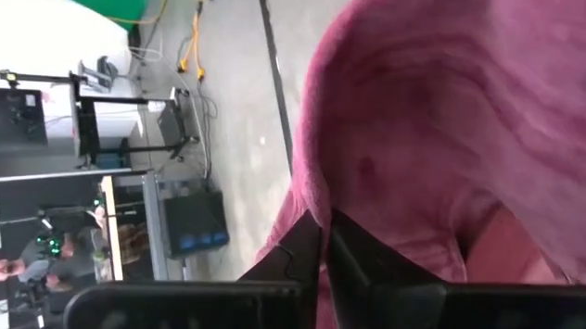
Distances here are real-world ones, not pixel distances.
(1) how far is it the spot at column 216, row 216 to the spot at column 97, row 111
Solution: 155 cm.
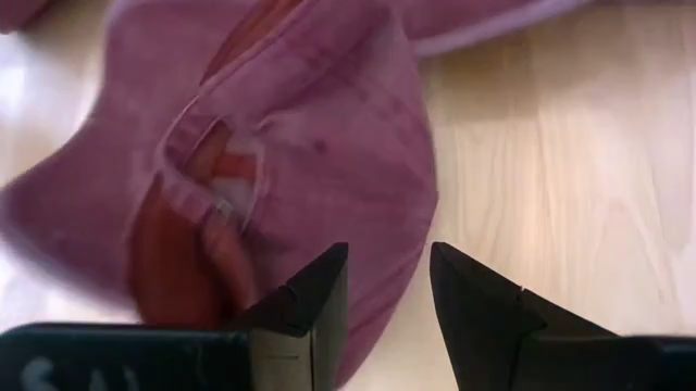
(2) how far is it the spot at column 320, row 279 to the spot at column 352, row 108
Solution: 11 cm.
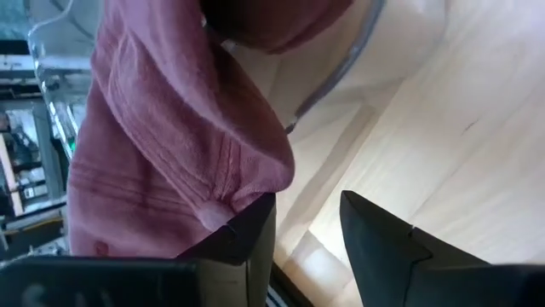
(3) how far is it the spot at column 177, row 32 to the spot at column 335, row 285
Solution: 20 cm.
